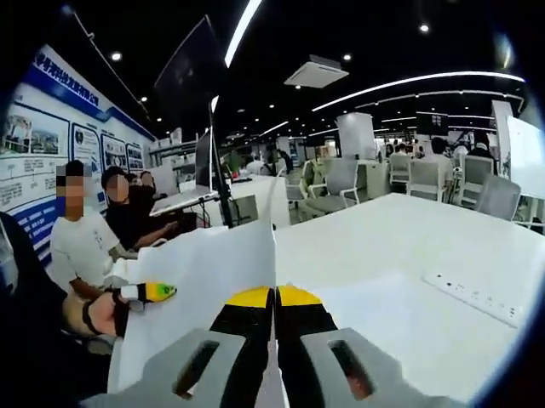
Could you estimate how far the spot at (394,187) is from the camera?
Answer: 281.6 cm
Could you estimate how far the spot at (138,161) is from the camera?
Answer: 312.8 cm
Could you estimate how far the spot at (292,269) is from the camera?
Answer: 37.9 cm
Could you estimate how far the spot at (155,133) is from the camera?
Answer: 436.5 cm
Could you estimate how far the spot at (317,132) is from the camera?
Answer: 520.7 cm
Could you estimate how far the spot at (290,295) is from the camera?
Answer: 10.2 cm
